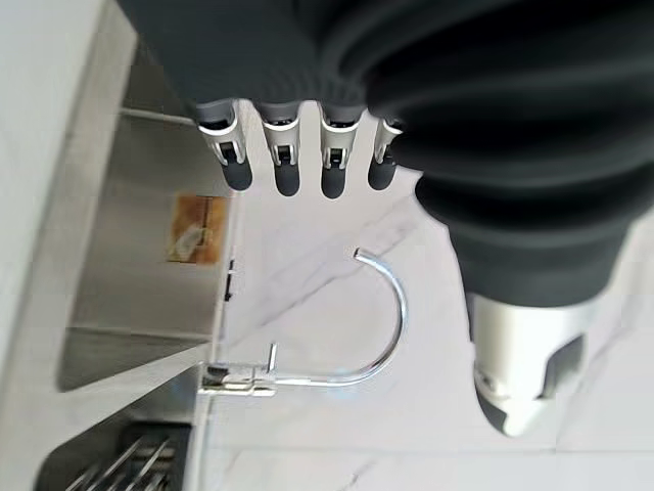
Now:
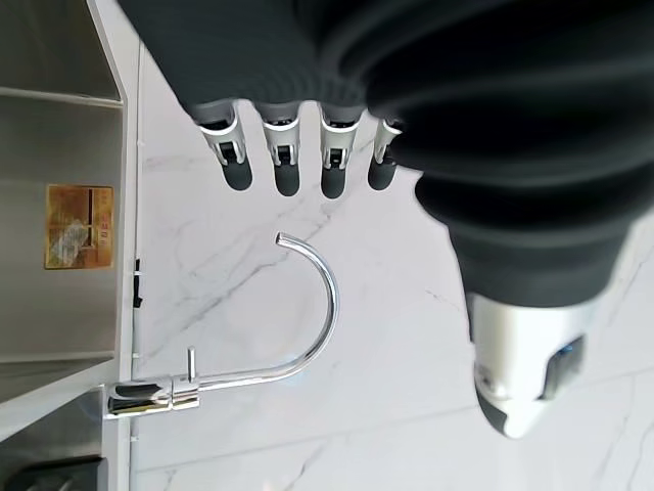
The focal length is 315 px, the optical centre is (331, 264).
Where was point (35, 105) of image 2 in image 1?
[173, 127]
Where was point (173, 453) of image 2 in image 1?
[241, 437]
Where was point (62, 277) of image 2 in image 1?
[178, 270]
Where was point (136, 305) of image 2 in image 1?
[226, 299]
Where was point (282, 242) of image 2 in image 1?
[359, 257]
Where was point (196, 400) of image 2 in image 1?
[271, 390]
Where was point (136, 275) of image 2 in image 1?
[229, 273]
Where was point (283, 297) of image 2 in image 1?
[352, 308]
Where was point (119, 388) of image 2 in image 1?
[209, 368]
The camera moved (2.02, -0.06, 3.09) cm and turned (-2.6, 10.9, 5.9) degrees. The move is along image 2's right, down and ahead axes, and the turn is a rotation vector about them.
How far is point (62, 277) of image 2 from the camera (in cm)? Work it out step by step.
Match in image 1: (178, 270)
Lens distortion: small
Without the rotation = (178, 270) rotated by (2.6, -10.9, -5.9) degrees = (97, 276)
Parallax in x = 97 − 62 = 35 px
Pixels from centre = 97 − 331 = -234 px
Depth = (focal length × move right − pixels from centre × move ahead) ÷ parallax = (315 × 2.02 − (-234) × 3.09) ÷ 35 = (636.3 − (-723.06)) ÷ 35 = 1359.36 ÷ 35 = 38.8 cm
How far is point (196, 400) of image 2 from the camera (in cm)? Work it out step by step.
Match in image 1: (271, 390)
Lens distortion: small
Without the rotation = (271, 390) rotated by (2.6, -10.9, -5.9) degrees = (221, 389)
Parallax in x = 221 − 196 = 25 px
Pixels from centre = 221 − 331 = -110 px
Depth = (focal length × move right − pixels from centre × move ahead) ÷ parallax = (315 × 2.02 − (-110) × 3.09) ÷ 25 = (636.3 − (-339.9)) ÷ 25 = 976.2 ÷ 25 = 39.0 cm
